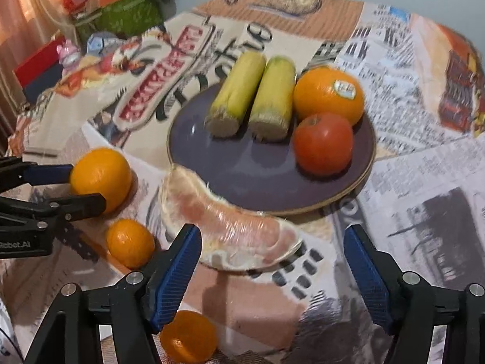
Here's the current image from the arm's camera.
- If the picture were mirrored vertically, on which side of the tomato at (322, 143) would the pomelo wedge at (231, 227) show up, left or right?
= left
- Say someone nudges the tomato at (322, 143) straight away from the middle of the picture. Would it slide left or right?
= right
